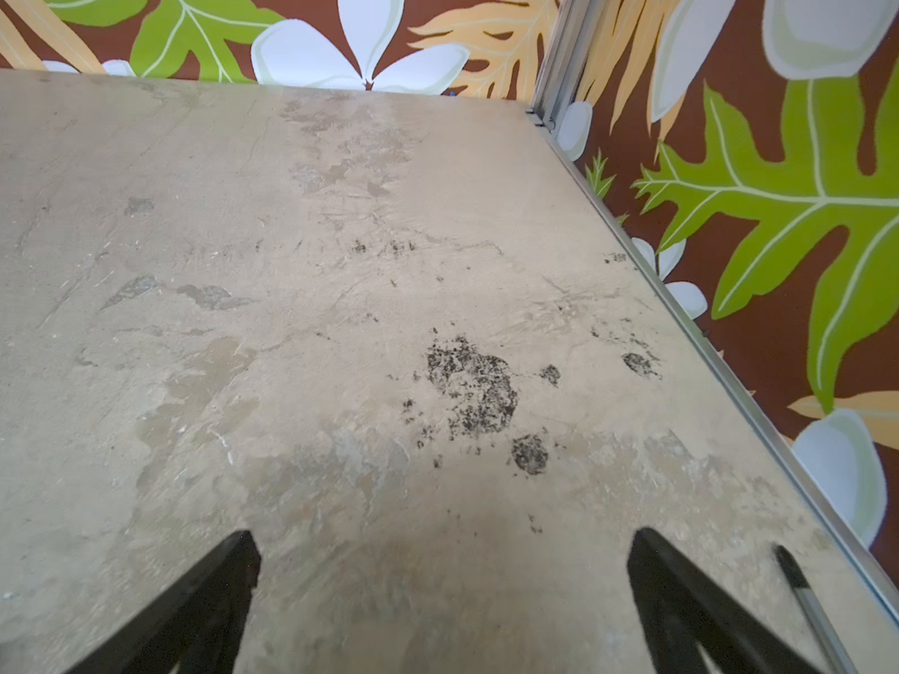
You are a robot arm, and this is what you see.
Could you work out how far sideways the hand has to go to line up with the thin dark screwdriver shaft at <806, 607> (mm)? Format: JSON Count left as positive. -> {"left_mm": -158}
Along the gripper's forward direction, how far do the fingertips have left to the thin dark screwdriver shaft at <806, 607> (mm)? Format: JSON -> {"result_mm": 36}
